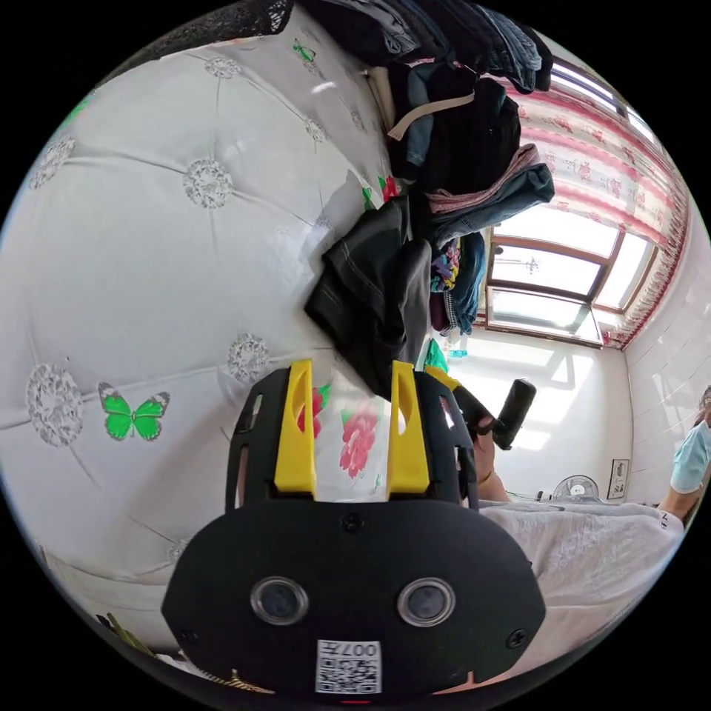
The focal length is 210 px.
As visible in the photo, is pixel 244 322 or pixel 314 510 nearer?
pixel 314 510

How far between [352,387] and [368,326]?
96 millimetres

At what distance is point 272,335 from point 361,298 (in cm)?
10.6

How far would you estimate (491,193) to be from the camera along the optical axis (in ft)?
1.007

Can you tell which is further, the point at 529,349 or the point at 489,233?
the point at 529,349

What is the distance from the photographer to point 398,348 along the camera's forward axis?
0.236m

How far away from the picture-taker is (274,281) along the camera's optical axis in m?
0.152

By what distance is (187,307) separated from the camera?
95 mm

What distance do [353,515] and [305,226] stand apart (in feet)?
0.700

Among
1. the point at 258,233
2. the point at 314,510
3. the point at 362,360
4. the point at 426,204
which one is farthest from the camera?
the point at 426,204

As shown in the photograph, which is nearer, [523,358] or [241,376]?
[241,376]

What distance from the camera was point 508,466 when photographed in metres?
1.707

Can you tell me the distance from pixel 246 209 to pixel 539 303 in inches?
122.67

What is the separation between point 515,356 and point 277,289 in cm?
277.2

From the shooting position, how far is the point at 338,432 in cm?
27.1

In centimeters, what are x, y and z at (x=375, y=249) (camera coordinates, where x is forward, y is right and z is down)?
(22.8, 2.3, -13.3)

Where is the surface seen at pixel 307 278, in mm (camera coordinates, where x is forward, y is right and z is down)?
(186, -47, -78)

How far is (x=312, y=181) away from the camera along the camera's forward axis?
6.37 inches

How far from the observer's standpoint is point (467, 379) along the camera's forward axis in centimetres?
229.2

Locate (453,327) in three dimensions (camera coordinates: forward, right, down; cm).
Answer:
(91.8, 45.7, -15.6)

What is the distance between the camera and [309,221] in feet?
0.565

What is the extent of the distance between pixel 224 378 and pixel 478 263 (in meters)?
0.833

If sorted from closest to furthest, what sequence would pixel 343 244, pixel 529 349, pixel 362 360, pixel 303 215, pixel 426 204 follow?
pixel 303 215 < pixel 343 244 < pixel 362 360 < pixel 426 204 < pixel 529 349
